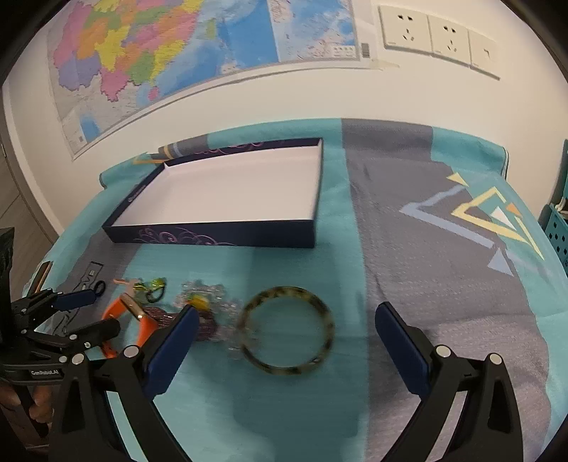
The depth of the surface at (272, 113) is 34.1 cm.
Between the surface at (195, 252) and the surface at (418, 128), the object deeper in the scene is the surface at (418, 128).
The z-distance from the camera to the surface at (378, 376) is 10.5 cm.
